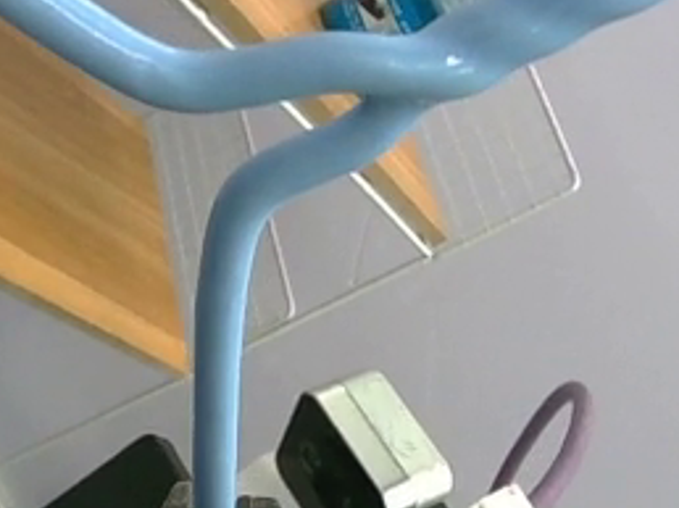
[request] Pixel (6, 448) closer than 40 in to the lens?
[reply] Yes.
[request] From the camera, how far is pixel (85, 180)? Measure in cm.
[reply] ~56.9 cm.
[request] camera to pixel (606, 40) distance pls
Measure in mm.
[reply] ~673 mm.
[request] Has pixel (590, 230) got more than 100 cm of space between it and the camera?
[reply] No.
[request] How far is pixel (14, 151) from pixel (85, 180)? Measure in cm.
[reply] ~5.7 cm.
